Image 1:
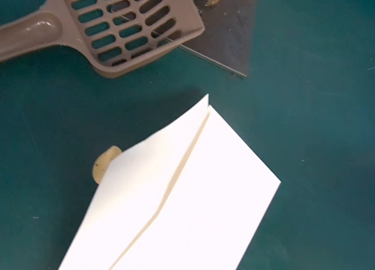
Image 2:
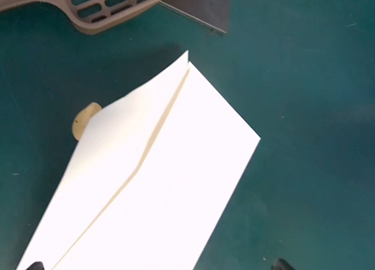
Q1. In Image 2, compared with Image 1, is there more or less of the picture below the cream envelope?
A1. More.

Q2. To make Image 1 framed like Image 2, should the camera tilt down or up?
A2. Down.

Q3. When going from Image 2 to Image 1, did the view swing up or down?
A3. Up.

